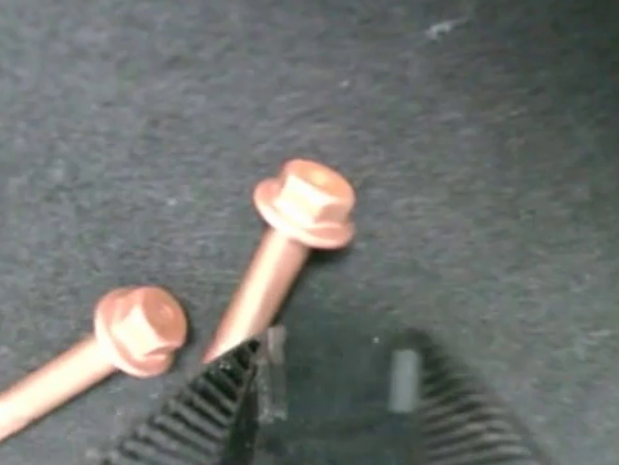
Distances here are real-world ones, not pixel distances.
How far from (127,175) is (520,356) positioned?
91 mm

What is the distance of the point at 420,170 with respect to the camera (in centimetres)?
11.1

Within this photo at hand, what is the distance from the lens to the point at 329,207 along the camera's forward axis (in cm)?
11.0

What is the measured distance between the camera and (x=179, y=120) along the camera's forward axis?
0.11m

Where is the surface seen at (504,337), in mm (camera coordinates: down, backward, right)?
(23, -126, 42)

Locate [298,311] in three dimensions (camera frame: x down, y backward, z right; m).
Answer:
(0.017, -0.127, -0.002)

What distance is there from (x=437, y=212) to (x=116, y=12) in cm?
6.9

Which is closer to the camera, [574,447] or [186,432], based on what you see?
[186,432]

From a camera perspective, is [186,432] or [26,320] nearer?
[186,432]

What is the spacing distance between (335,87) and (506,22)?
3.1 cm

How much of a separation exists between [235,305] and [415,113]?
0.176 ft

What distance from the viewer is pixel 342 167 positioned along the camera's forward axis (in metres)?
0.11

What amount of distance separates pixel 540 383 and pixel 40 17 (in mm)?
125

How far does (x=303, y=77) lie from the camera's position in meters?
0.11

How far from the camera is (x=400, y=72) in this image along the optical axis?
0.340 feet

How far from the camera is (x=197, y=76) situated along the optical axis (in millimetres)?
107

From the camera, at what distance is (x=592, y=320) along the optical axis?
0.12 metres

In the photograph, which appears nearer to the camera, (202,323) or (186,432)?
(186,432)

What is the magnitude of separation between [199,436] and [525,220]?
0.07 meters

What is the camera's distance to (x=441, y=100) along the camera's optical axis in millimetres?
105

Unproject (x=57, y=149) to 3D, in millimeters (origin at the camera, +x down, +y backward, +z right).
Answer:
(-16, -116, -49)
